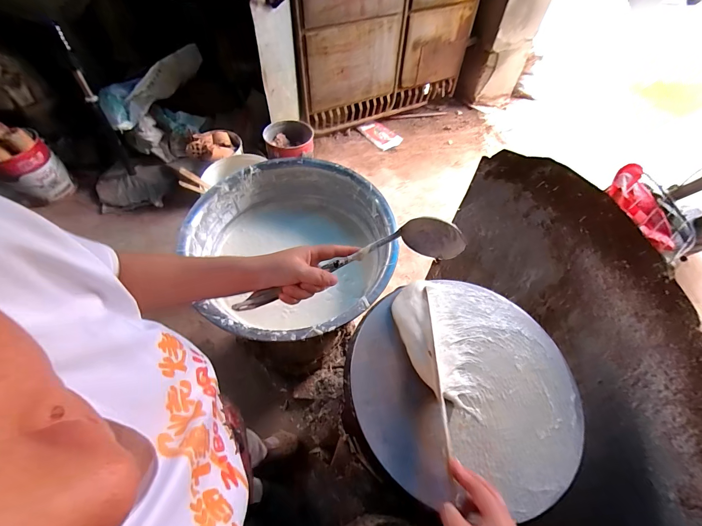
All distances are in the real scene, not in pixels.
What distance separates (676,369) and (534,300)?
369 mm

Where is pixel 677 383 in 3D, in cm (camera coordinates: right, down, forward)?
(52.7, 19.5, 50.1)

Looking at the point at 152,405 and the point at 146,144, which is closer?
the point at 152,405

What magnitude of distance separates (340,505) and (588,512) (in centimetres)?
76.6

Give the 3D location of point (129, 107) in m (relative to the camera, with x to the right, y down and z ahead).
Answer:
(-1.514, -1.059, 2.117)

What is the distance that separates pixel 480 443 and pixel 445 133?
2598 millimetres

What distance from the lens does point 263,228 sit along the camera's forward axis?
3.424 feet

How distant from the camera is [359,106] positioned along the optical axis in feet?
7.800

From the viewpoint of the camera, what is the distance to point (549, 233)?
0.760 metres

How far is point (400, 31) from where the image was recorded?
2.040 meters

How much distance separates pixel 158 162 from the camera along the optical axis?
235.7 centimetres

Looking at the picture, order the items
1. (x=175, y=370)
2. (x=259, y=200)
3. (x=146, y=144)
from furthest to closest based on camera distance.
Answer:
(x=146, y=144) → (x=259, y=200) → (x=175, y=370)

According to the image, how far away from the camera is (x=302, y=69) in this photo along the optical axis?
2076mm

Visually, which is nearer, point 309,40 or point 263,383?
point 263,383

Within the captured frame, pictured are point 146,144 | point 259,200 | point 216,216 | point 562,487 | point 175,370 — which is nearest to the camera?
point 175,370

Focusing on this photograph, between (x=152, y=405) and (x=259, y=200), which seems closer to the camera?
(x=152, y=405)

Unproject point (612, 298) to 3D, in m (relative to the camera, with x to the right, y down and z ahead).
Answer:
(0.538, 0.074, 0.638)

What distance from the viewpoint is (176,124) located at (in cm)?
224.5

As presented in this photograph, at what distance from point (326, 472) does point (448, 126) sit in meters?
2.574

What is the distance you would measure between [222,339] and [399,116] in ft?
7.370

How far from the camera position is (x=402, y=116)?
2.667 m

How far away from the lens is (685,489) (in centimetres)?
46.5

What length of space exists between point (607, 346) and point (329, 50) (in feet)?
7.128
